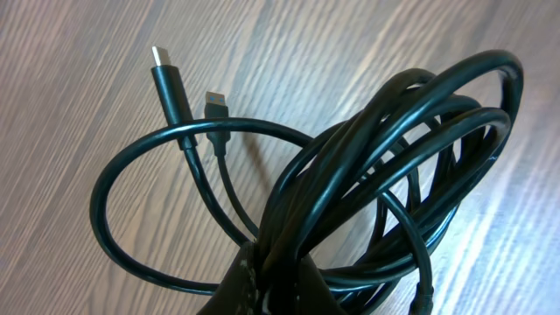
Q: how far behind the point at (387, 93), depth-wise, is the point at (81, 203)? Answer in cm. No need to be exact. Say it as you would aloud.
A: Twenty-two centimetres.
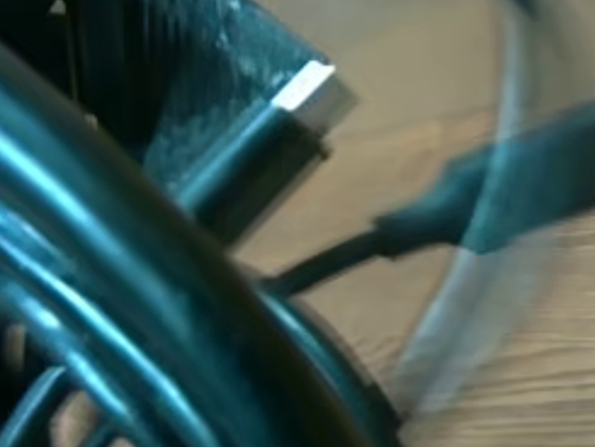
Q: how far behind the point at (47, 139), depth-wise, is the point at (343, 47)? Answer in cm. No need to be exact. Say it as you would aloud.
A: Seventy centimetres.
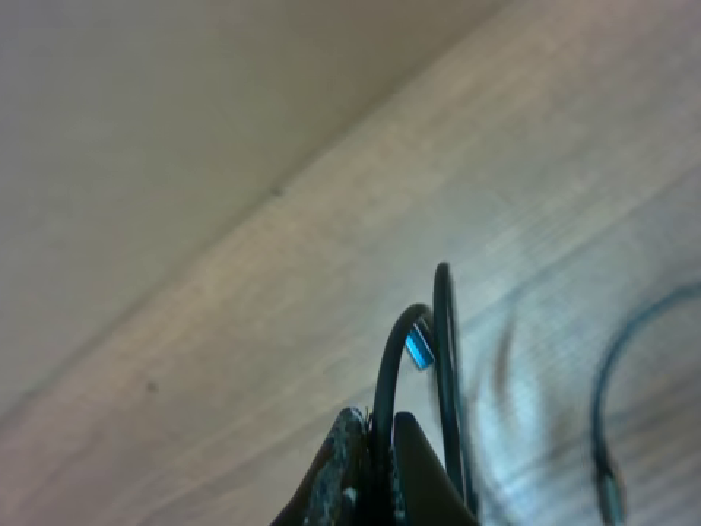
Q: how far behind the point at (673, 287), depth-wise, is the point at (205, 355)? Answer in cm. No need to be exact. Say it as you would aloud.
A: Thirteen centimetres.
